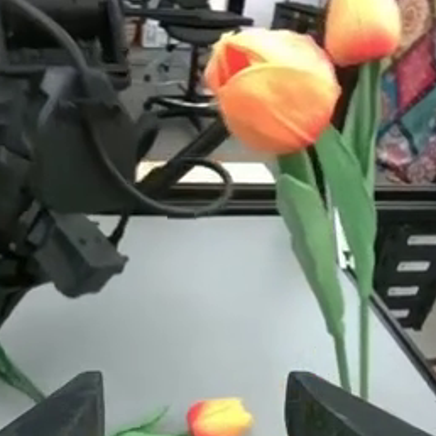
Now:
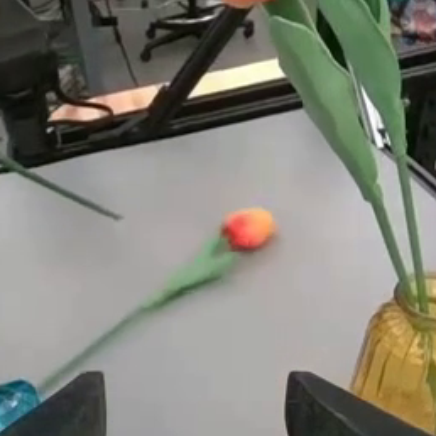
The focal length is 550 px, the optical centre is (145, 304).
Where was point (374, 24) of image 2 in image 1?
[361, 180]
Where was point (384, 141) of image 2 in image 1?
[346, 263]
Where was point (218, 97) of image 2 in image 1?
[203, 187]
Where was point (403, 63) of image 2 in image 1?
[373, 195]
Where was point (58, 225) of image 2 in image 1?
hidden
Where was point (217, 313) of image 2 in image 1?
[167, 396]
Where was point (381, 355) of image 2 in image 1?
out of view
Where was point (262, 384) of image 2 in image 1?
out of view
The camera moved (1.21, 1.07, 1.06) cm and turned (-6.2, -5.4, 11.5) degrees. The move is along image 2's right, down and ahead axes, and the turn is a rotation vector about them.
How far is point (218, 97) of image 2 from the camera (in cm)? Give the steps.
In image 1: (203, 187)
Lens distortion: small
Corrected for the turn = (203, 187) rotated by (6.2, 5.4, -11.5) degrees = (227, 106)
Parallax in x = 227 − 218 = 9 px, too small to triangulate
Depth by eye ≈ 69.4 cm
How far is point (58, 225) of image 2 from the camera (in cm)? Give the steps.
In image 1: hidden, so can't triangulate
Depth by eye ≈ 55.7 cm
